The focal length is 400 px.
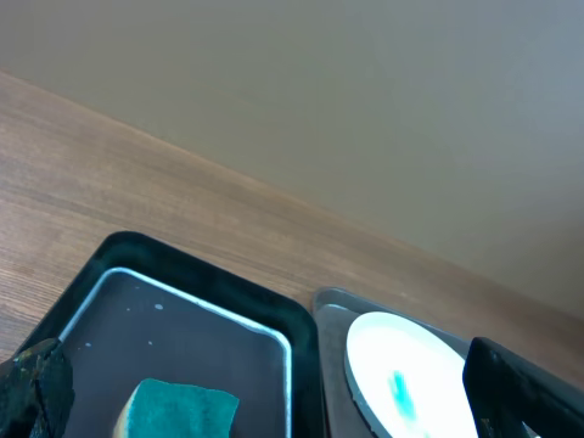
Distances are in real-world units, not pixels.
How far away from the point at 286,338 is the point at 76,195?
0.805ft

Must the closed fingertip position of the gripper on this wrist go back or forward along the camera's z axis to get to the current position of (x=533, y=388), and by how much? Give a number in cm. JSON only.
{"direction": "back", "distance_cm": 2.2}

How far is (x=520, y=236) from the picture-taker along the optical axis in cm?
76.0

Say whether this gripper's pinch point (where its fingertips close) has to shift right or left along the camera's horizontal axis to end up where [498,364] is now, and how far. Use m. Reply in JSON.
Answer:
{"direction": "right", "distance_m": 0.050}

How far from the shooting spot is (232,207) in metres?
0.52

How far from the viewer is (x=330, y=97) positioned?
0.57 metres

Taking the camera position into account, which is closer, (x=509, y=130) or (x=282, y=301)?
(x=282, y=301)

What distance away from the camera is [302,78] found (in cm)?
55.3

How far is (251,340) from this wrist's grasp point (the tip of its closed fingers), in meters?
0.24

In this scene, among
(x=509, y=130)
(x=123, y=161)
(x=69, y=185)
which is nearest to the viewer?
(x=69, y=185)

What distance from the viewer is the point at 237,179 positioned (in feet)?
1.95

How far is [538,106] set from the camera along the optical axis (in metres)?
0.62

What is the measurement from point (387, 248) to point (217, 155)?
317 mm

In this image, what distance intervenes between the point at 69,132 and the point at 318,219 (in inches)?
14.40

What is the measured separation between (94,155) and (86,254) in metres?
0.18

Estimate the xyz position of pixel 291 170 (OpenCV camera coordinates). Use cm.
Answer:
(-0.2, -7.6, 62.8)

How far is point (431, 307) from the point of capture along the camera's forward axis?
57.2 cm

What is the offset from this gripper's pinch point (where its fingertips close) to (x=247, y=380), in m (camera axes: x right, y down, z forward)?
(-0.027, 0.087, 0.200)

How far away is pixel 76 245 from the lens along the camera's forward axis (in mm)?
323

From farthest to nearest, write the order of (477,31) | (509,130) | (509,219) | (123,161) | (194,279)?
(509,219) > (509,130) > (477,31) > (123,161) > (194,279)

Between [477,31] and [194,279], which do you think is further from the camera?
[477,31]

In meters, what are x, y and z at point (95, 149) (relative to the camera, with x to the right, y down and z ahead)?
(-0.238, -0.085, 0.462)

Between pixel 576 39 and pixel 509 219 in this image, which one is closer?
pixel 576 39

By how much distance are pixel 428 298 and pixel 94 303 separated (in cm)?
47.0

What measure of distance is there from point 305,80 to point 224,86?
114mm

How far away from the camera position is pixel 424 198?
688mm

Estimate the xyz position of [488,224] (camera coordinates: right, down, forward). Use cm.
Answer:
(35.6, 1.0, 73.7)
